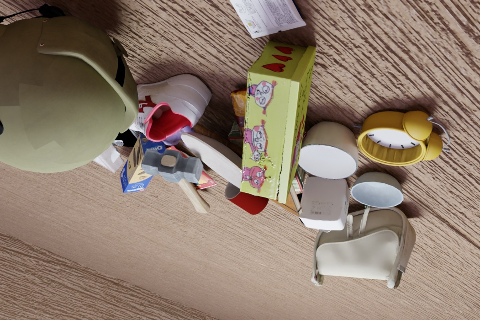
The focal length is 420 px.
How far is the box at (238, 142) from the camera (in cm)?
87.0
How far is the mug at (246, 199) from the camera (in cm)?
102.3
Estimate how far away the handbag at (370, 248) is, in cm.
95.7
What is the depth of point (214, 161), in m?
0.783
